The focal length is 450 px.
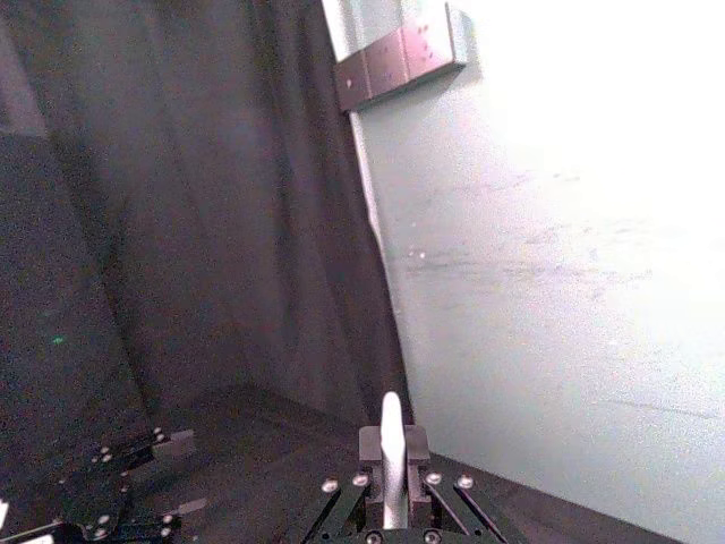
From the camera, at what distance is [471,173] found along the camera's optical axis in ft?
2.411

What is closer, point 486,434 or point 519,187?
point 519,187

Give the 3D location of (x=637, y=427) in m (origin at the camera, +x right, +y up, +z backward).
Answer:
(0.398, -0.225, -0.640)

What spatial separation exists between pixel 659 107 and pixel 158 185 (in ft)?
2.462

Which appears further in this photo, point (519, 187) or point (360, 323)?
point (360, 323)

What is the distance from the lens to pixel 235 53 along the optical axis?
80.2 cm

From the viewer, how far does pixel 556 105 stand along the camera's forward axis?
61.5 cm

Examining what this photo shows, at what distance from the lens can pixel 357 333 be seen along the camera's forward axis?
36.00 inches

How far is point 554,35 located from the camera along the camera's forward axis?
0.595m

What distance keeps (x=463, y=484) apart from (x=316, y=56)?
865mm

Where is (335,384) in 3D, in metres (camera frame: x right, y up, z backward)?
(-0.054, -0.234, -0.932)

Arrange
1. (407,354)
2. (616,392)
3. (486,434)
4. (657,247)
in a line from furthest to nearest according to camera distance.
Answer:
(407,354), (486,434), (616,392), (657,247)

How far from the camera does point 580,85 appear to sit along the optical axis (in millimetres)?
588

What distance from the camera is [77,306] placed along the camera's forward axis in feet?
2.334

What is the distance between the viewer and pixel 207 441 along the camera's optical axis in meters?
0.649

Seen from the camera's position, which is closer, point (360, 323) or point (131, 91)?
point (131, 91)

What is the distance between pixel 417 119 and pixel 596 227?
35.1 cm

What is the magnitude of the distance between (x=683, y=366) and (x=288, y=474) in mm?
524

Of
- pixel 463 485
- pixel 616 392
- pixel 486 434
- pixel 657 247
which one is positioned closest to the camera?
pixel 463 485

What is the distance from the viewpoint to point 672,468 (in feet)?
2.031

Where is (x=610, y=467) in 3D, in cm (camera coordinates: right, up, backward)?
(38.3, -30.1, -68.3)

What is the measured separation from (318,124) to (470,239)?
36.7 centimetres

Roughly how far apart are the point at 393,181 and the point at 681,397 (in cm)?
56.8
